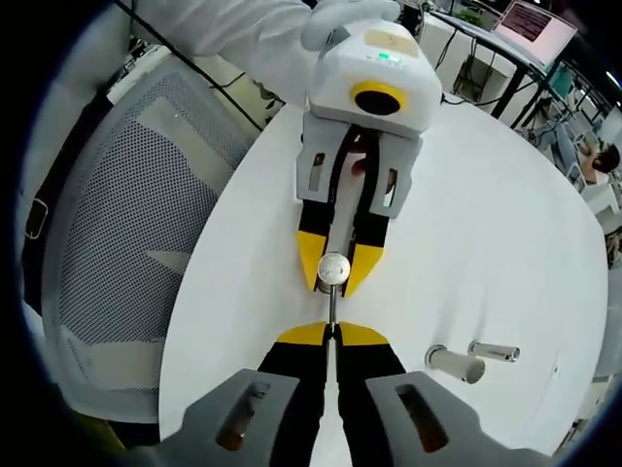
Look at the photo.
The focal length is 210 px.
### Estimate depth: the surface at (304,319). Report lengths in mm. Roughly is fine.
around 167 millimeters

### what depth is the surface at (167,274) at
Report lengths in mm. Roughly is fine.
around 192 millimeters

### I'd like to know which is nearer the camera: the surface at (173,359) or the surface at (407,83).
the surface at (407,83)

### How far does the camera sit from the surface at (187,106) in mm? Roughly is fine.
around 159 millimeters

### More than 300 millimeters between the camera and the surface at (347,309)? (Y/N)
N

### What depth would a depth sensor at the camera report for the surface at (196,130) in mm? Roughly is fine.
around 183 millimeters

